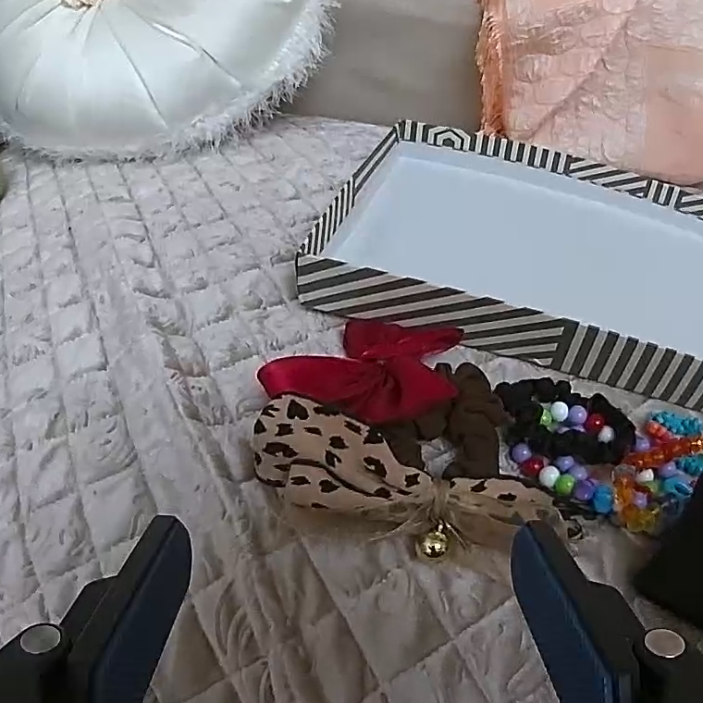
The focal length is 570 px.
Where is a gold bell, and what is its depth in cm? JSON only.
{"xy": [436, 544], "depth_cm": 20.9}
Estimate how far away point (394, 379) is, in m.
0.247
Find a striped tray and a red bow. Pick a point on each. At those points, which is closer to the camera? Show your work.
Striped tray: pixel (446, 227), depth ≈ 39.0 cm
Red bow: pixel (384, 385), depth ≈ 24.8 cm
Compare the depths: 24.8 < 39.0
Answer: red bow
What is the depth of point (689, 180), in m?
0.488
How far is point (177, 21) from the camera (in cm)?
40.0
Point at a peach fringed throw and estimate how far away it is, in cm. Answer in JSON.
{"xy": [661, 9], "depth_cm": 40.4}
